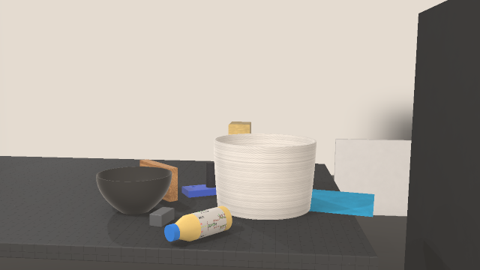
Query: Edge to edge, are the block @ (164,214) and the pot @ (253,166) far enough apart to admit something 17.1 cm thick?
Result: no
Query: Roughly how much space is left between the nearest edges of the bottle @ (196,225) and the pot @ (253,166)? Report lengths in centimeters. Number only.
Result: 8.0
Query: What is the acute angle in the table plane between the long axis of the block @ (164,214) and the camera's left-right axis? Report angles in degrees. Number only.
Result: 72
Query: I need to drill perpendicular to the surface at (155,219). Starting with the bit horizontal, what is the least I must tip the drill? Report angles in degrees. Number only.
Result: 1
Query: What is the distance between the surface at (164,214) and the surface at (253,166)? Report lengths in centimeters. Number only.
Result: 21.0
